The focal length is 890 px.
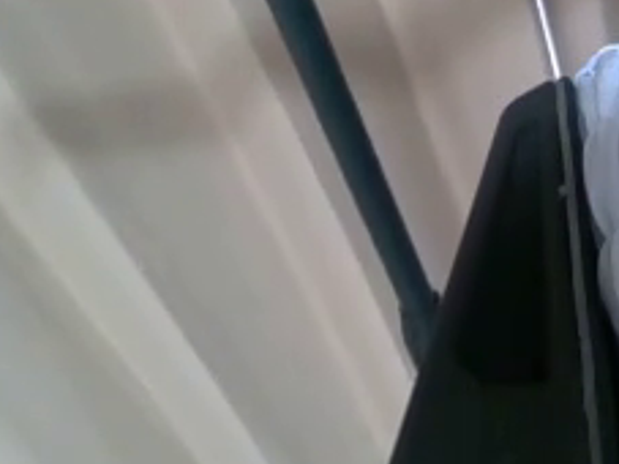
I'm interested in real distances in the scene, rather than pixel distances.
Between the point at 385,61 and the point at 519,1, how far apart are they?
4.15 inches

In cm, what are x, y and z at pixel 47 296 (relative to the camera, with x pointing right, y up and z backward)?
(-20.5, -4.9, -80.0)

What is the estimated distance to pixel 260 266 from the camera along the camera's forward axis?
76.0 cm

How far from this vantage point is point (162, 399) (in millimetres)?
886

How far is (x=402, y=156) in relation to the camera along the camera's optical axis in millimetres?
698

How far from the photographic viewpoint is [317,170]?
2.294 feet

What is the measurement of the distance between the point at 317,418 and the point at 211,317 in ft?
0.539

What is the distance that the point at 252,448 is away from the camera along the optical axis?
0.935 meters

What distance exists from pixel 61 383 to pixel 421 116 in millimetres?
421

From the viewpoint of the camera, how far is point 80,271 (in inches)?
30.81

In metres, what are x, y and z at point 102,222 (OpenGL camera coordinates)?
(-0.154, 0.010, -0.749)

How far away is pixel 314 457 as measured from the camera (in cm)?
94.2

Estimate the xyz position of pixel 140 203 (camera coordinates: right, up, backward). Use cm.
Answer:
(-12.4, 2.5, -73.3)

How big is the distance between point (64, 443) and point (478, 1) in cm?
59.0

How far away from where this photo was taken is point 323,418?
2.944 feet

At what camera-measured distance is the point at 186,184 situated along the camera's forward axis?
710mm
